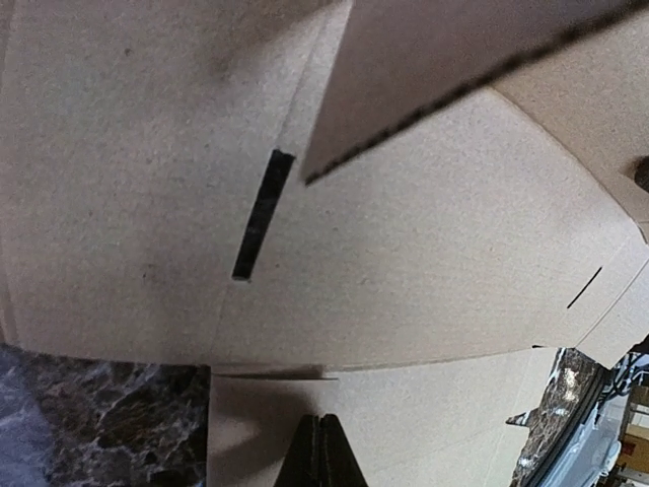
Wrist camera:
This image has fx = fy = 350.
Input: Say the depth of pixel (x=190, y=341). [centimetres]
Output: Pixel (x=190, y=341) sits about 8.4 centimetres away.
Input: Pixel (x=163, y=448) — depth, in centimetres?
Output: Roughly 8.1 centimetres from the viewpoint.
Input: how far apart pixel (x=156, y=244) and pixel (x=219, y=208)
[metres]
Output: Approximately 0.017 metres.
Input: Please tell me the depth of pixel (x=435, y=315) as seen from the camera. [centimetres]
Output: Approximately 11.7 centimetres.
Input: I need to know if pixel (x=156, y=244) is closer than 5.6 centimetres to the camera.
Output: Nope
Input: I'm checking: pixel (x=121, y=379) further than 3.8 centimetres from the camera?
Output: Yep
